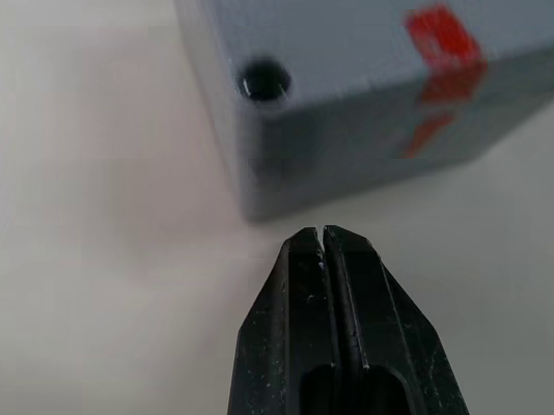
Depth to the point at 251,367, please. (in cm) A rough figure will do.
6
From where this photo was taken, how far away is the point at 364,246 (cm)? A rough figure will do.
8
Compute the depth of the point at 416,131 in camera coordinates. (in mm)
85
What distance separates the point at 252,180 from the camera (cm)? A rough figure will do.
8
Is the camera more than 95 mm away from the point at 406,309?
No
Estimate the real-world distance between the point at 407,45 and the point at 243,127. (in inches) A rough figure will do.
1
